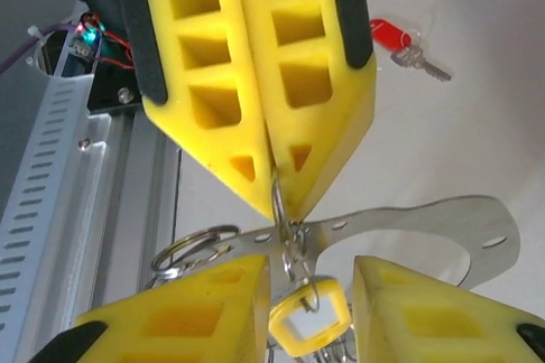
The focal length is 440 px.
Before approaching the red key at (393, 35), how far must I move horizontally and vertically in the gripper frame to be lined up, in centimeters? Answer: Right by 7.1 cm and down by 3.5 cm.
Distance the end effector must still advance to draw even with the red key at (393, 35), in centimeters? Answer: 30.6 cm.
